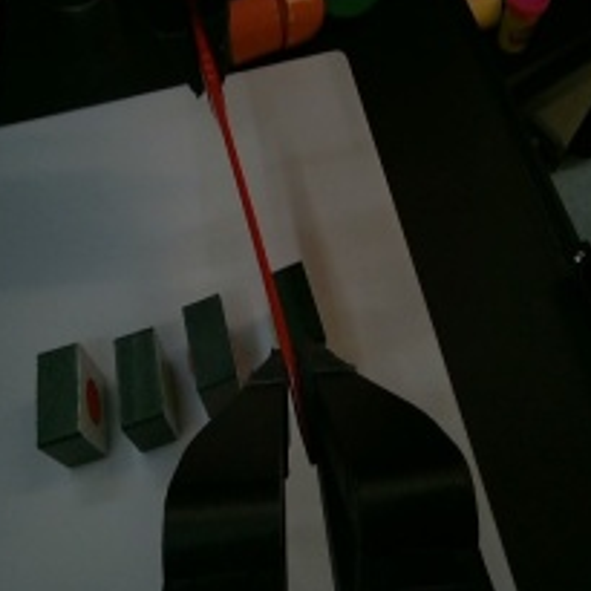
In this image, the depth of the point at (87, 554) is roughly 21 cm.
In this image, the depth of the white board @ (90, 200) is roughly 29 cm.
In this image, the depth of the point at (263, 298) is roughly 26 cm.
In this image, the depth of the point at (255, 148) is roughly 31 cm.
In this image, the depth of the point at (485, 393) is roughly 24 cm.
